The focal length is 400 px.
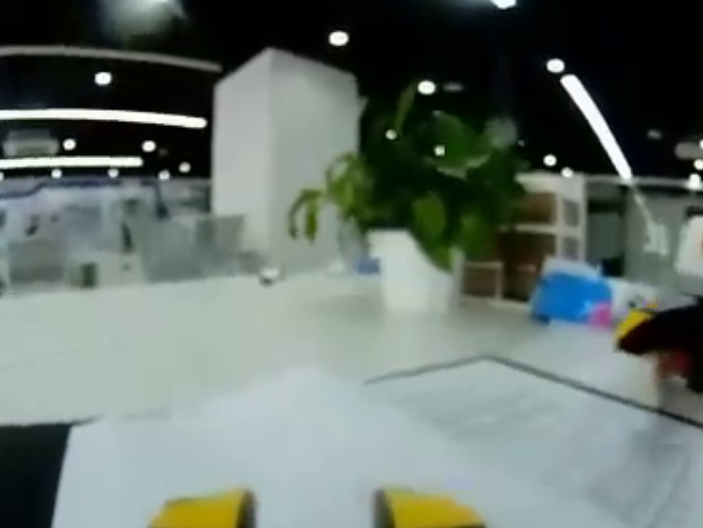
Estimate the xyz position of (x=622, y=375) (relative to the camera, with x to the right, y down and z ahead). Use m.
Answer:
(0.268, 0.099, 0.322)

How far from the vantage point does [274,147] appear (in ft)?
10.648

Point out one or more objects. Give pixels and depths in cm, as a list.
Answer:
- bound document (483, 445): 21.7 cm

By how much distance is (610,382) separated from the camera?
0.304m

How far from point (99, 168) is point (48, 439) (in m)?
5.386

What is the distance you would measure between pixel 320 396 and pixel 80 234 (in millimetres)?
5136

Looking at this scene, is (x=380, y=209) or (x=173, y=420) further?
(x=380, y=209)

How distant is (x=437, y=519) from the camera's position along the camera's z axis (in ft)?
0.271

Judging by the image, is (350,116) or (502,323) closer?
(502,323)

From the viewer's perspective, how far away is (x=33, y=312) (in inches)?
21.59

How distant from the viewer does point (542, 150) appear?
506.6 centimetres

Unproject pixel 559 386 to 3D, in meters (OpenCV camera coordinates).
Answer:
(0.182, 0.100, 0.307)

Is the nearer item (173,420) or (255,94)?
(173,420)

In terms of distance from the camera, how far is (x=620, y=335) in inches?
8.26

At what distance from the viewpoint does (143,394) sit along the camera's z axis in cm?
27.2

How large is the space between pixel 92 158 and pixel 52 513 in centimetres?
549.1

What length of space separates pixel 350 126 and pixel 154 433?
153.80 inches

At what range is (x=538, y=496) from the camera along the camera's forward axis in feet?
0.522
